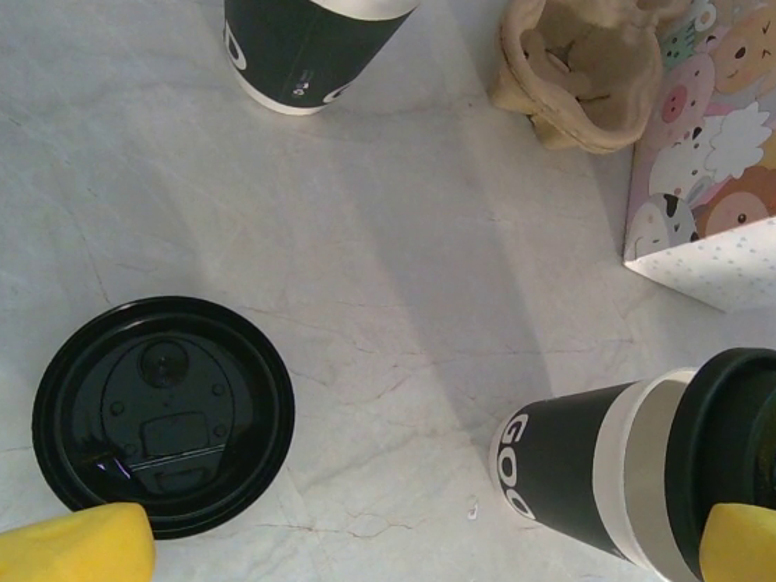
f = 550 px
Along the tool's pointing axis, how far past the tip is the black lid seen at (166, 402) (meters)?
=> 0.116
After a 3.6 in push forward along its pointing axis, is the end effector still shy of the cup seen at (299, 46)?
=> yep
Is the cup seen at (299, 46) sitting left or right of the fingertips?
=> left
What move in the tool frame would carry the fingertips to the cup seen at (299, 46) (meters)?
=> left 0.050; up 0.078; forward 0.178
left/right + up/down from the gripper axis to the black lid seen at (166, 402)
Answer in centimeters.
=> left 10.3; down 5.0
